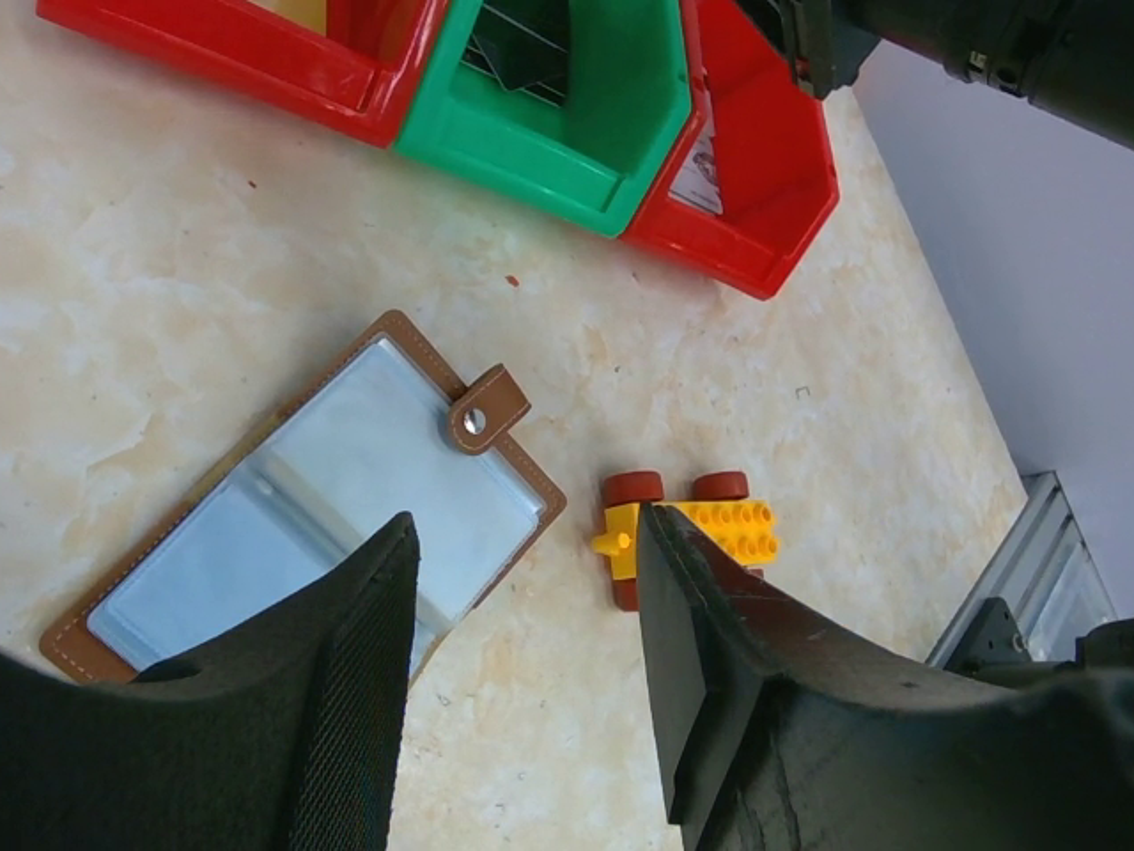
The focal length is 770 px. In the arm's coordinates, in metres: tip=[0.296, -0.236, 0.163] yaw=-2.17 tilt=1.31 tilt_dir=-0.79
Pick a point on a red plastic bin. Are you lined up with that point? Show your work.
Red plastic bin: at (743, 247)
Spot straight below the gripper: (284, 610)
Offset right in the picture ≈ 0.208 m
Offset up in the picture ≈ 0.205 m
Picture right, in the arm's axes = (cos(yaw), sin(yaw)) = (cos(-2.17), sin(-2.17)) = (-0.564, -0.826)
Picture up, in the arm's axes = (-sin(yaw), cos(yaw)) = (0.826, -0.564)
Move = offset right × picture right + offset up × picture up = 0.208 × (-0.564, -0.826) + 0.205 × (0.826, -0.564) = (0.052, -0.287) m
Goal = tip + move = (0.296, -0.236) + (0.052, -0.287) = (0.348, -0.523) m
Distance to move = √(0.052² + (-0.287)²) = 0.292 m
Lined up (within 0.02 m)? 0.292 ≥ 0.02, so no
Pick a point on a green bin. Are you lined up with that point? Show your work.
Green bin: at (571, 158)
Spot straight below the gripper: (284, 610)
Offset right in the picture ≈ 0.085 m
Offset up in the picture ≈ 0.197 m
Picture right, in the arm's axes = (cos(yaw), sin(yaw)) = (cos(-2.17), sin(-2.17)) = (-0.564, -0.826)
Picture up, in the arm's axes = (-sin(yaw), cos(yaw)) = (0.826, -0.564)
Move = offset right × picture right + offset up × picture up = 0.085 × (-0.564, -0.826) + 0.197 × (0.826, -0.564) = (0.115, -0.181) m
Goal = tip + move = (0.296, -0.236) + (0.115, -0.181) = (0.411, -0.417) m
Distance to move = √(0.115² + (-0.181)²) = 0.214 m
Lined up (within 0.02 m)? 0.214 ≥ 0.02, so no
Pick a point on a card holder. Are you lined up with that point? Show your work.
Card holder: at (387, 442)
Spot straight below the gripper: (284, 610)
Offset right in the picture ≈ 0.021 m
Offset up in the picture ≈ 0.058 m
Picture right, in the arm's axes = (cos(yaw), sin(yaw)) = (cos(-2.17), sin(-2.17)) = (-0.564, -0.826)
Picture up, in the arm's axes = (-sin(yaw), cos(yaw)) = (0.826, -0.564)
Move = offset right × picture right + offset up × picture up = 0.021 × (-0.564, -0.826) + 0.058 × (0.826, -0.564) = (0.036, -0.050) m
Goal = tip + move = (0.296, -0.236) + (0.036, -0.050) = (0.332, -0.286) m
Distance to move = √(0.036² + (-0.050)²) = 0.062 m
Lined up (within 0.02 m)? 0.062 ≥ 0.02, so no
